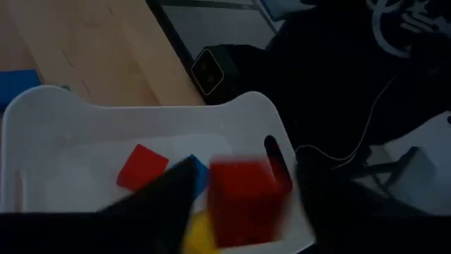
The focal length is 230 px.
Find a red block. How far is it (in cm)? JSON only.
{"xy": [146, 164], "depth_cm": 19.1}
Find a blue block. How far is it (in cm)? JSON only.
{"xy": [17, 80], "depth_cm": 18.4}
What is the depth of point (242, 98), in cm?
22.5
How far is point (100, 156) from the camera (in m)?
0.196
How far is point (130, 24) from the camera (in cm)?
28.6
